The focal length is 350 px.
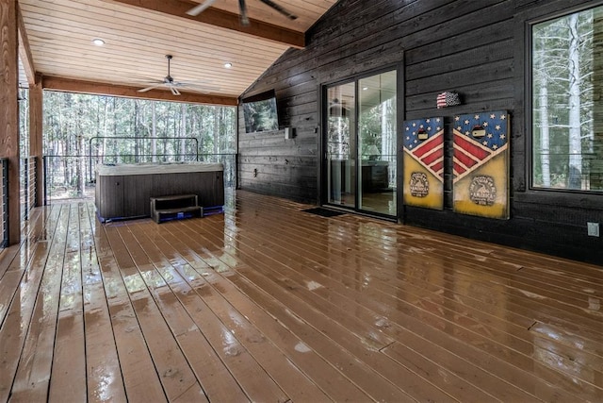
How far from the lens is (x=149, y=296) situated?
216cm

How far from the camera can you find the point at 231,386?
131 cm

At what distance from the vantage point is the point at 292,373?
4.58 ft

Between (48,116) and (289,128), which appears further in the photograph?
(48,116)

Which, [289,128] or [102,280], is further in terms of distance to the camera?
[289,128]

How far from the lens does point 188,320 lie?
6.06 ft

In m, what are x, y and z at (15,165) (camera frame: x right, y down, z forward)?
(-2.81, -0.35, 3.41)

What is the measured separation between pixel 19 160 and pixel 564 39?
17.1ft

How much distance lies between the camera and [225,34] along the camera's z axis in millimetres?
5766

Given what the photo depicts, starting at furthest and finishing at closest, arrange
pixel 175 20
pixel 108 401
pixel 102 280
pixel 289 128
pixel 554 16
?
pixel 289 128
pixel 175 20
pixel 554 16
pixel 102 280
pixel 108 401

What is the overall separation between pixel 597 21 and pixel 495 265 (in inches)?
84.2

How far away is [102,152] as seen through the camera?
12445mm

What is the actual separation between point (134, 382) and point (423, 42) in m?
4.23

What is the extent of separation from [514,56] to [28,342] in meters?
4.12

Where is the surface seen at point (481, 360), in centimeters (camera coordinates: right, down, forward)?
(77, 67, 147)

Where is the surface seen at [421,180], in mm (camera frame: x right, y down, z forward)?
(1430, -247, 4121)

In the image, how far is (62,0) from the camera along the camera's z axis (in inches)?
172

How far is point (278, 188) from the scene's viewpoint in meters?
7.10

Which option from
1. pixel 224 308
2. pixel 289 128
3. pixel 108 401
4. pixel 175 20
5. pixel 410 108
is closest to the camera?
pixel 108 401

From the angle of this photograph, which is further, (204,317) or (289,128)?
(289,128)

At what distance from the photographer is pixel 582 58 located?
289 cm

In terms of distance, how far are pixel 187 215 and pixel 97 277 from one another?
245 cm

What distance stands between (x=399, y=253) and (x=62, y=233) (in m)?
3.69
